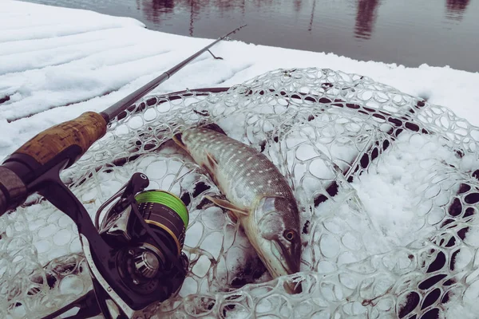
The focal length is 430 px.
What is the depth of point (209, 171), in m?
0.72
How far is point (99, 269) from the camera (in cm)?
42.9
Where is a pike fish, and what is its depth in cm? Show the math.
Location: (251, 195)
Endpoints: (202, 128), (299, 291)
Apparent size = √((299 - 202)² + (291 - 128)²) = 190 px
True size ≈ 29.0 cm
Depth = focal length · true size / apparent size = 430 · 29.0 / 190 = 65.6 cm
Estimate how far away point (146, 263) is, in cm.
45.6
